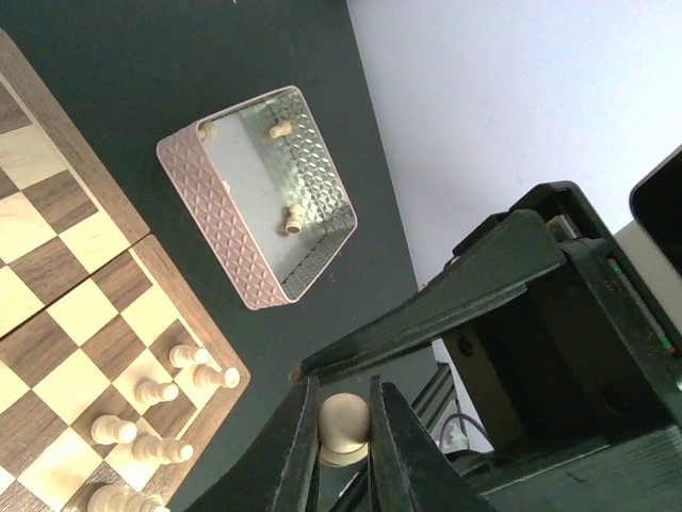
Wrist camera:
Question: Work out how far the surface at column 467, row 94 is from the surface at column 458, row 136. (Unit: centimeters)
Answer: 6.9 centimeters.

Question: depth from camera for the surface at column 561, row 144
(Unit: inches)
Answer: 25.6 inches.

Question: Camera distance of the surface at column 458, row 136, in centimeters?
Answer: 72.2 centimeters.

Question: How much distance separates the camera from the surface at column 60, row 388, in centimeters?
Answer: 22.7 centimeters.

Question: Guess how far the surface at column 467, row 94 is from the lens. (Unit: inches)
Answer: 27.7 inches.

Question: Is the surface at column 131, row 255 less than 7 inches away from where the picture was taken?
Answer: No.

